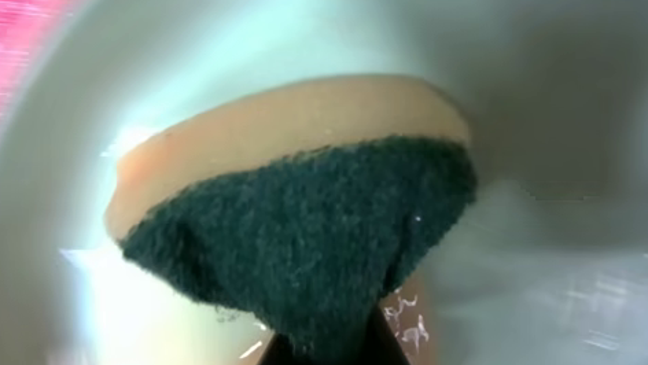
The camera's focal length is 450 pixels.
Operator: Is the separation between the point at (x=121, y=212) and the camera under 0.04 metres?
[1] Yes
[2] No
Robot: 2
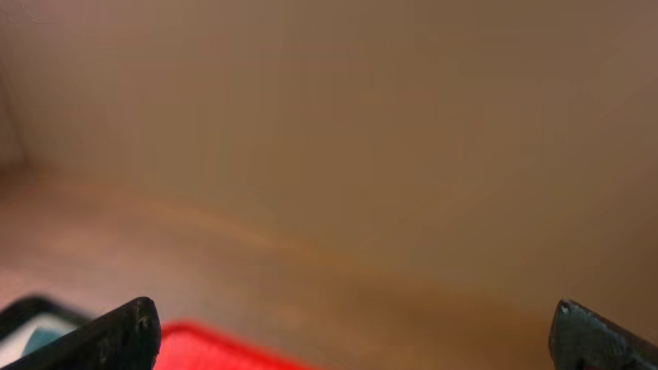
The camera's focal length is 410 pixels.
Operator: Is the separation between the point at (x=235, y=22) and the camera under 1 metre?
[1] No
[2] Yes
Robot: 2
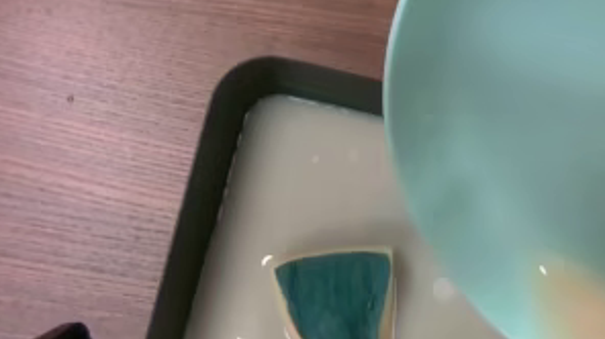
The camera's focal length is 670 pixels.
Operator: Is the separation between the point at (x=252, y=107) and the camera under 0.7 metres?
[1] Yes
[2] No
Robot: 1
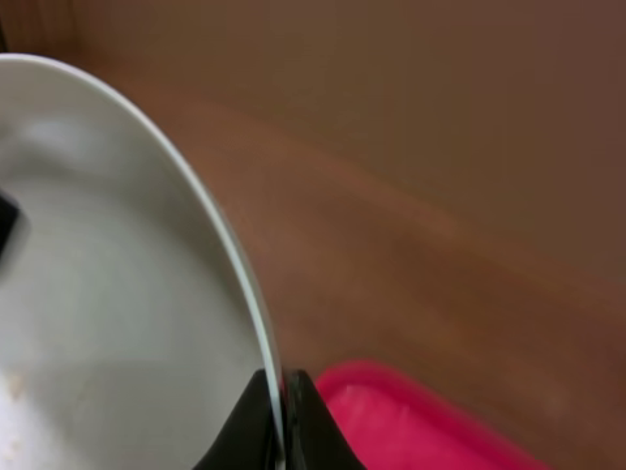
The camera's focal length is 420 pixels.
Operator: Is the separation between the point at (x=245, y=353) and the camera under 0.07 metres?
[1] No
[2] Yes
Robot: 1
